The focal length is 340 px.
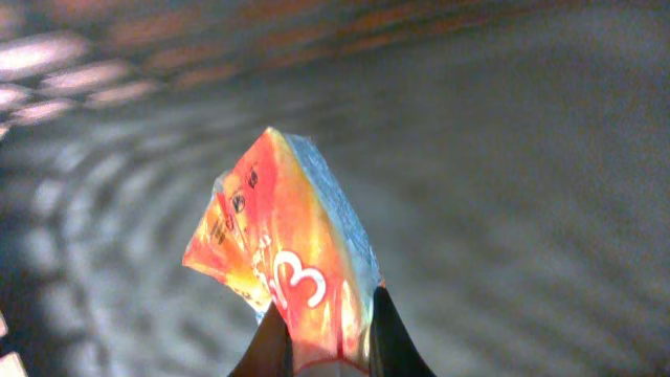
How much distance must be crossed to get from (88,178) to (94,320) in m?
0.078

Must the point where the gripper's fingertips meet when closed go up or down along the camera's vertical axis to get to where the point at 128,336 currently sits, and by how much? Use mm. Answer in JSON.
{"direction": "down", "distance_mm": 47}

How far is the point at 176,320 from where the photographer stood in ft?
0.604

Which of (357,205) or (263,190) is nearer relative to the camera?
(263,190)

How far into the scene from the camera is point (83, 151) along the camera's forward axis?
0.165m

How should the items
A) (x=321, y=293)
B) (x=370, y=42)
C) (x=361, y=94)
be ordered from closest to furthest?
(x=321, y=293)
(x=370, y=42)
(x=361, y=94)

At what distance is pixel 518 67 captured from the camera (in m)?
0.174

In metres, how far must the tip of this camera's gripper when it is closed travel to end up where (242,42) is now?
0.093

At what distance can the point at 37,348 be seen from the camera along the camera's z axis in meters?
0.171

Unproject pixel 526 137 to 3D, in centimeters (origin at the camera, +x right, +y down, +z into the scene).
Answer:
(10.2, -2.8, 18.1)

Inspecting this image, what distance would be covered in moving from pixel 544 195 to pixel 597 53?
77mm

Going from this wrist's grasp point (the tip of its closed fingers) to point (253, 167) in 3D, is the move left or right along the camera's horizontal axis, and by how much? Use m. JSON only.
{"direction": "left", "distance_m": 0.021}

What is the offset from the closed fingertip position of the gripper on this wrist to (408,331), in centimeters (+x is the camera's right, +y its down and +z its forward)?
(4.3, 4.8, 9.8)

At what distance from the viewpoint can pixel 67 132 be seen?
0.521 feet

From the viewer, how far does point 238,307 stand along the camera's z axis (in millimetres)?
185

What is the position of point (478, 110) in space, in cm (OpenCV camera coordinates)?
(7.5, -4.1, 17.7)

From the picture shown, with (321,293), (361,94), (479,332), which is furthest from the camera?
(479,332)

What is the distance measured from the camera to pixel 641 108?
0.180m

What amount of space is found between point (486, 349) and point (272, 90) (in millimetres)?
189

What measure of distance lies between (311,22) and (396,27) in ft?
0.133

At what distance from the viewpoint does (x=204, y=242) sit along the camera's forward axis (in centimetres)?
9.8

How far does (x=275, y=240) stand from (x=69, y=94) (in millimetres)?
110

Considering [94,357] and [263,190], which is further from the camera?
[94,357]

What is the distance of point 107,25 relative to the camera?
0.087 metres

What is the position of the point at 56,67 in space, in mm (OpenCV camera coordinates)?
(-87, -38, 105)

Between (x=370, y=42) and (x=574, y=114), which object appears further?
(x=574, y=114)

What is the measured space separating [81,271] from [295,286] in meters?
0.160
